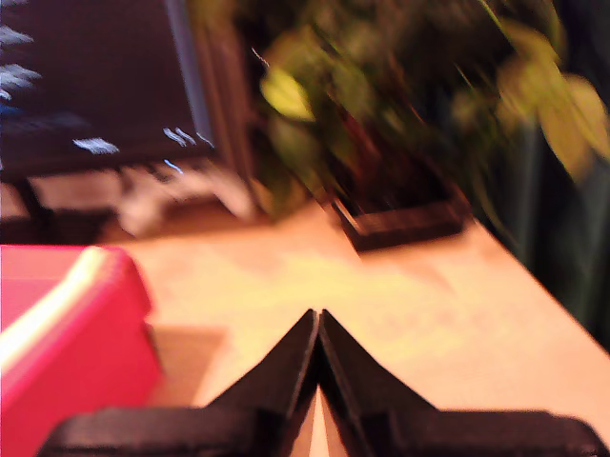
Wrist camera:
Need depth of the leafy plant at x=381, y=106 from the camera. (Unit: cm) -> roughly 39.7 cm
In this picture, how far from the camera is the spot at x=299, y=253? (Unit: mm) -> roughly 464 mm
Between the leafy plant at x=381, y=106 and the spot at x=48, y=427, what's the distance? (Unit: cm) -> roughly 34.0 cm
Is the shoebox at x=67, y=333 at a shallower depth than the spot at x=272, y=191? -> yep
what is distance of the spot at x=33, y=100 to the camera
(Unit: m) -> roughly 0.395 m
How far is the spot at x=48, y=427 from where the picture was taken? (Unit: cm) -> roughly 21.5 cm
